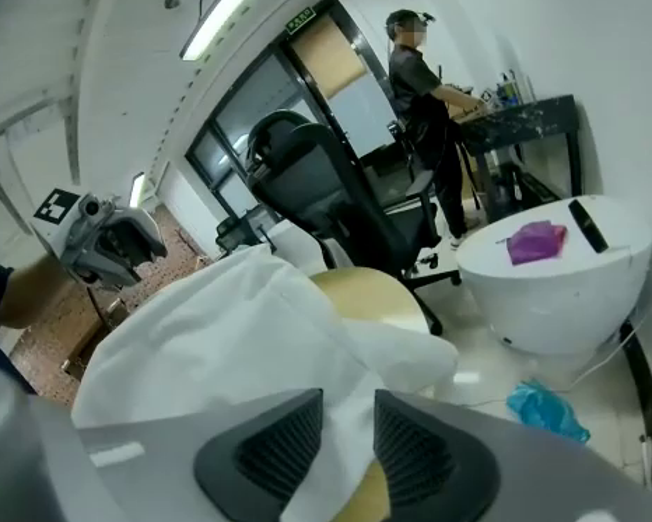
**Where along the depth axis is the spot at pixel <193, 140>, counting from the camera?**
Around 3.31 metres.

**Which one is more distant from the lens: the spot at pixel <433, 156> or the spot at pixel <343, 114>?**
That would be the spot at pixel <343, 114>.

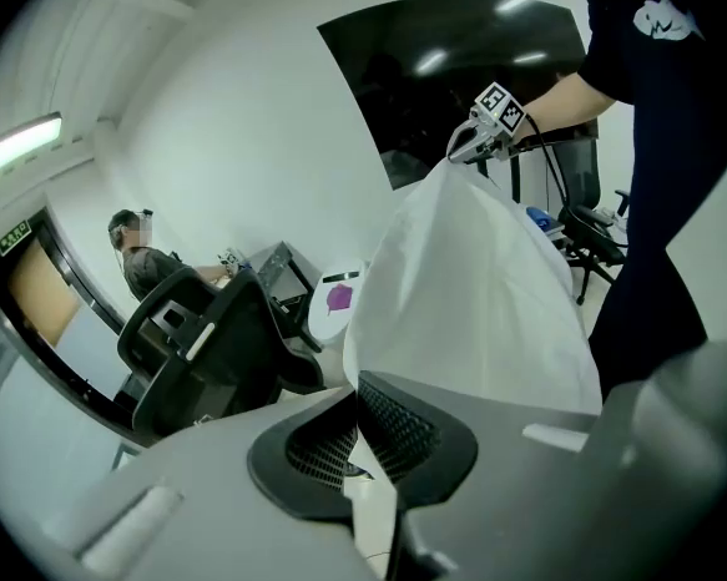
**Where along the depth axis is the spot at pixel <332, 283>, counting from the camera?**
Around 1.30 metres.

**Which one is more distant from the lens: the spot at pixel <308, 359> or the spot at pixel <201, 206>?**
That would be the spot at pixel <201, 206>.

